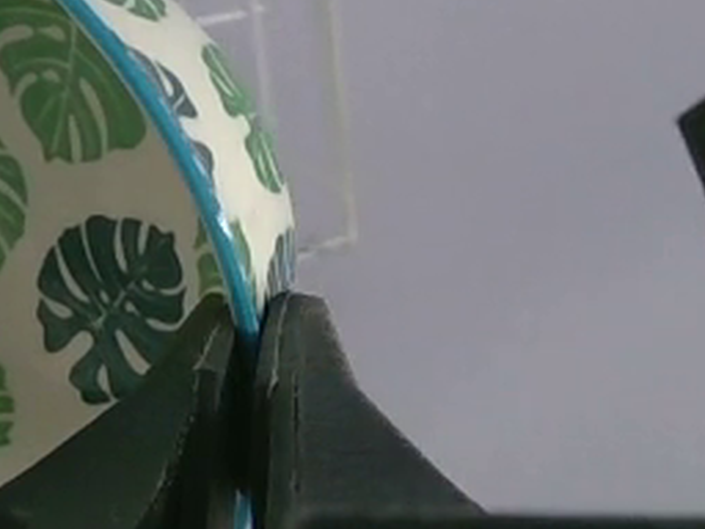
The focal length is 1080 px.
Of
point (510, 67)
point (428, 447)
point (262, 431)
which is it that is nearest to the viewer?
point (262, 431)

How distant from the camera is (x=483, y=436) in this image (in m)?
0.726

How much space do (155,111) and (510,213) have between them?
57.1 cm

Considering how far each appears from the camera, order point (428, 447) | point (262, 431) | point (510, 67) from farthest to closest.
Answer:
point (428, 447) > point (510, 67) > point (262, 431)

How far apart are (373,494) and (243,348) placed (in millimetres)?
47

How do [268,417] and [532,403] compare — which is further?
[532,403]

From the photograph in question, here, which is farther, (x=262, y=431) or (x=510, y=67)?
(x=510, y=67)

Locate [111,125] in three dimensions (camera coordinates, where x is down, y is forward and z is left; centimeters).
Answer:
(-2.3, 17.6, 4.0)

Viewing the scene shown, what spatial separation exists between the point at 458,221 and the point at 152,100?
0.573 m

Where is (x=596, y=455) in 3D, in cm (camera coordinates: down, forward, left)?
(12.3, 71.8, -15.7)

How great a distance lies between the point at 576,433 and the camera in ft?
2.348

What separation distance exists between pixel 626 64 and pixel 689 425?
234 mm

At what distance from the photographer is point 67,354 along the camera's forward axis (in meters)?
0.189

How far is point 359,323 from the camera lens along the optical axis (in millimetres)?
716

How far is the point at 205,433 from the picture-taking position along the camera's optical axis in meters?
0.098

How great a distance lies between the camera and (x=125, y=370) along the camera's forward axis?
0.184 meters

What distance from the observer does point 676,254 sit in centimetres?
67.2

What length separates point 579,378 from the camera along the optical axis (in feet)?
2.312

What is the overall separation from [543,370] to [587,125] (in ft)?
0.528

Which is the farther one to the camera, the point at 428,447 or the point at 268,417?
the point at 428,447

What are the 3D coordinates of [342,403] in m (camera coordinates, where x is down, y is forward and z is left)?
(0.013, 0.104, 0.001)

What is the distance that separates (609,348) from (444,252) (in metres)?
0.121

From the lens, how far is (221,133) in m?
0.134
